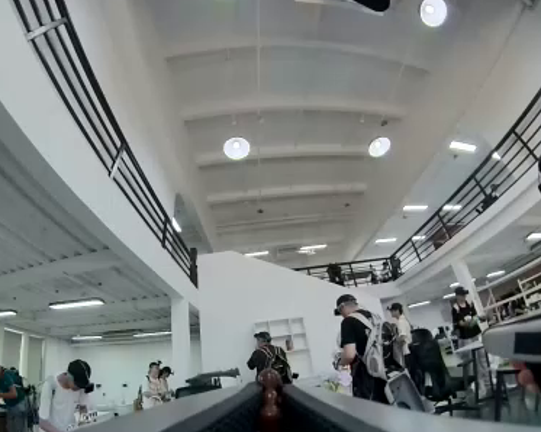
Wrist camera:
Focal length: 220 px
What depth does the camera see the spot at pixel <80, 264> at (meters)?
It's about 2.261m away.

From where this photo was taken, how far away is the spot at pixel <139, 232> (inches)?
101.2in or so.

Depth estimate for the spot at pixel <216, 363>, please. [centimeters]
It's about 356.3cm away.

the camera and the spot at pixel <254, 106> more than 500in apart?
no

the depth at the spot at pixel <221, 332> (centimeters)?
The depth is 393.9cm.

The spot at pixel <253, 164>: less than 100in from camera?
no

